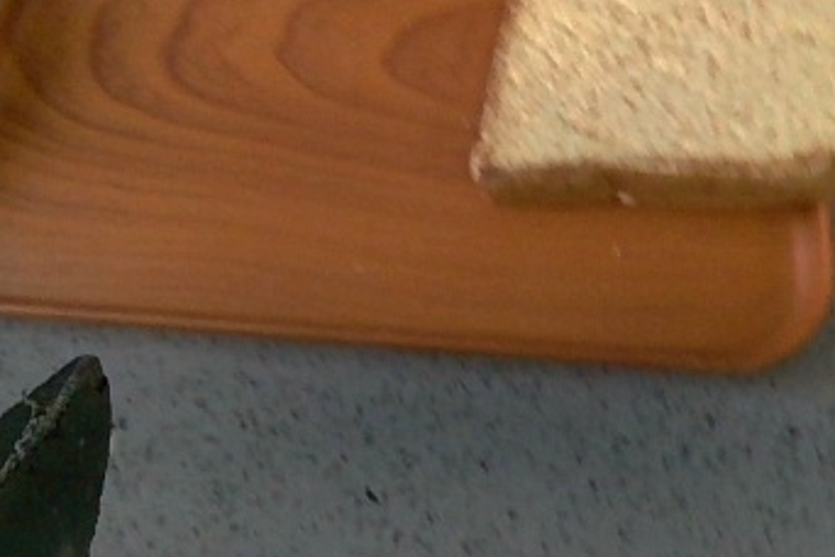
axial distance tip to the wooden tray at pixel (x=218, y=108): 24.2 cm
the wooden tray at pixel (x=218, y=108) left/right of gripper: Left
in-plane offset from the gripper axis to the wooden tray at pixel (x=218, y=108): 8.7 cm to the left and 8.8 cm down
